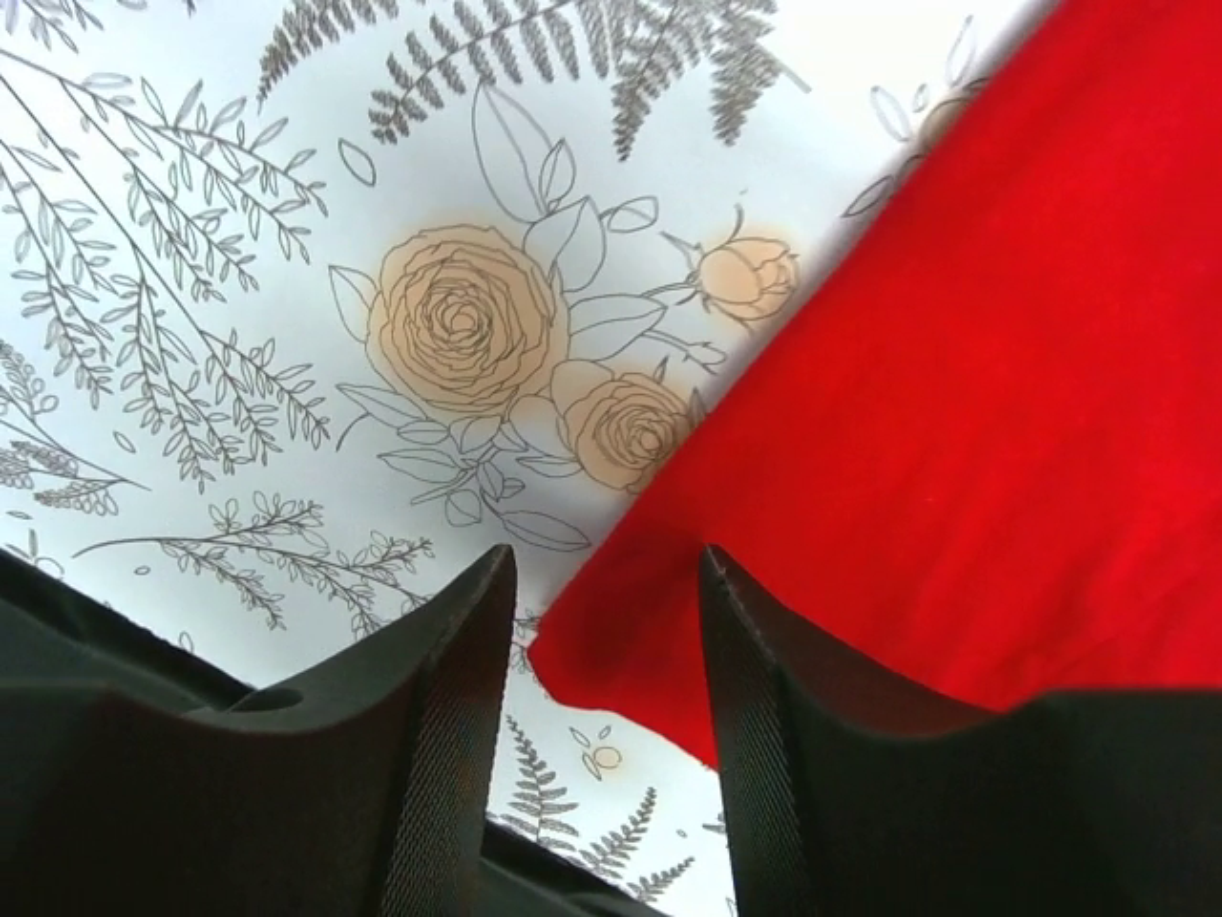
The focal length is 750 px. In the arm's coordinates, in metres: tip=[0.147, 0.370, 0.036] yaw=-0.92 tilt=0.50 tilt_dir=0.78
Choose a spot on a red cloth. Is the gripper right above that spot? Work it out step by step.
Red cloth: pixel (965, 463)
Spot straight below the gripper: (611, 526)
Error right in the image ≈ 0.073 m
Error up in the image ≈ 0.018 m
Image right, in the arm's axes = (cos(yaw), sin(yaw)) = (cos(-0.92), sin(-0.92)) = (0.606, -0.796)
Image up, in the arm's axes = (-sin(yaw), cos(yaw)) = (0.796, 0.606)
Move = error right × image right + error up × image up = 0.073 × (0.606, -0.796) + 0.018 × (0.796, 0.606) = (0.059, -0.047) m
New position = tip + move = (0.147, 0.370) + (0.059, -0.047) = (0.206, 0.323) m
Distance to move = √(0.059² + (-0.047)²) = 0.075 m
Lined up (within 0.02 m)? 0.075 ≥ 0.02, so no
